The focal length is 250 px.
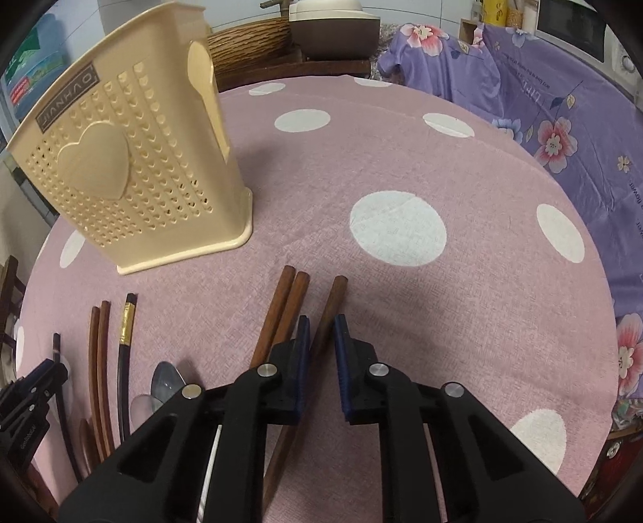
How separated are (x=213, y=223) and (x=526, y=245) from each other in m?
0.23

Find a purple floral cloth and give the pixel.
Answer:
(543, 105)

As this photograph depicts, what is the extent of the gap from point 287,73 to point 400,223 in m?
0.59

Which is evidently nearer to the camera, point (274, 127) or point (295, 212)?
point (295, 212)

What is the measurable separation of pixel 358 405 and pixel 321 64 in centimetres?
69.0

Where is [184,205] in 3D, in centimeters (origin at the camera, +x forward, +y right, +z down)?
(12.9, -8.2, -3.3)

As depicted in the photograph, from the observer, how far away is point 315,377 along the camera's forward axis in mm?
117

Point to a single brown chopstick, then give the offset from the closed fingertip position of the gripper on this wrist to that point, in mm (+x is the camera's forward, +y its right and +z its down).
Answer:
[332, 302], offset (6, 5, -13)

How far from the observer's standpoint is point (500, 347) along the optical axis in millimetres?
111

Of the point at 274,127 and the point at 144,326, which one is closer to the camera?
the point at 144,326

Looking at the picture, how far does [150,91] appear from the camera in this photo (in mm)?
67

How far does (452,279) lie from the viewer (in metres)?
0.14

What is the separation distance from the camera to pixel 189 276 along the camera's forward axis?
157mm

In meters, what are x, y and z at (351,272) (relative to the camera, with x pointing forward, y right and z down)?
(0.149, 0.019, 0.007)

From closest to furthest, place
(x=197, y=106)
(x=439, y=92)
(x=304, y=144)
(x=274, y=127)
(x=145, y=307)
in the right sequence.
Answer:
(x=197, y=106) < (x=145, y=307) < (x=304, y=144) < (x=274, y=127) < (x=439, y=92)

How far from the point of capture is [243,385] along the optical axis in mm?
67

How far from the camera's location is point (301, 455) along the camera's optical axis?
0.09 m

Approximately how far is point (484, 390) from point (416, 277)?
0.265 ft

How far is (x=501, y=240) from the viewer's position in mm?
152
